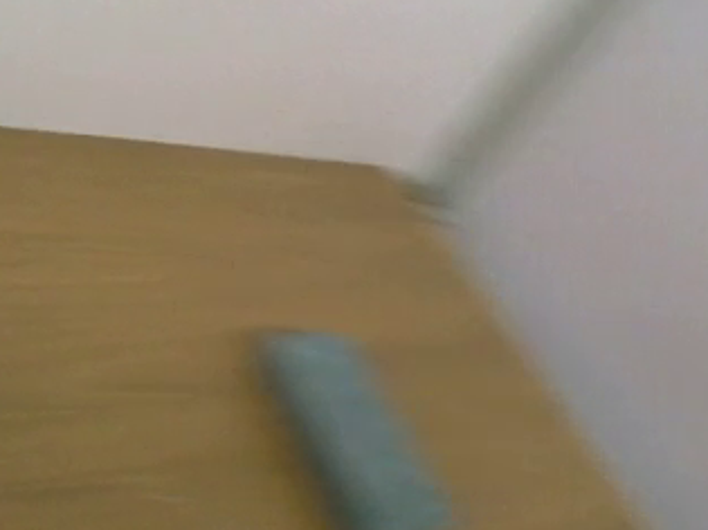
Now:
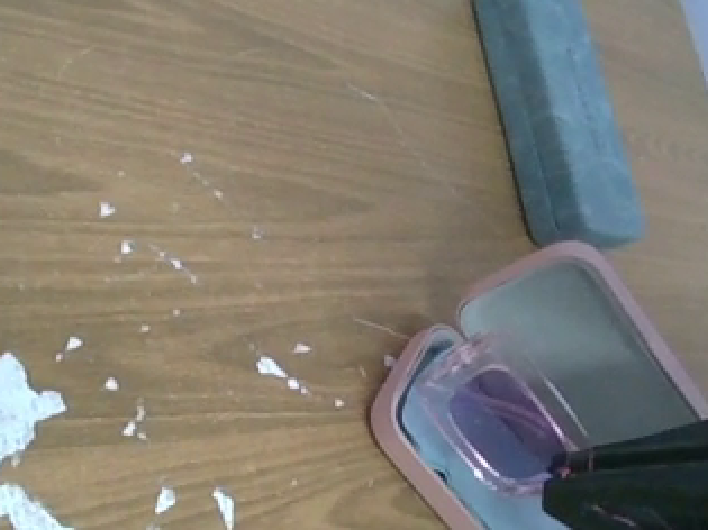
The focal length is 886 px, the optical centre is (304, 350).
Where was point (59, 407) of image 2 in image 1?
out of view
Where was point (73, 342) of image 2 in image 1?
out of view
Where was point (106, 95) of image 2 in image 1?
out of view
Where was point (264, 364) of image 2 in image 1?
out of view
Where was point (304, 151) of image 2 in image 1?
out of view
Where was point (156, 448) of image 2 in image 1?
out of view
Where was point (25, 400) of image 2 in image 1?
out of view
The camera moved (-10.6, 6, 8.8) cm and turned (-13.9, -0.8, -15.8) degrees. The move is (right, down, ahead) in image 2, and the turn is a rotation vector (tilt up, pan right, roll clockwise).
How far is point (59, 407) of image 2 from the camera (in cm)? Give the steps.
Same point in image 1: out of view, so can't triangulate
Depth by eye ≈ 27.6 cm
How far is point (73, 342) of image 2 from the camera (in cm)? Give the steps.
Same point in image 1: out of view, so can't triangulate
Depth by eye ≈ 28.5 cm
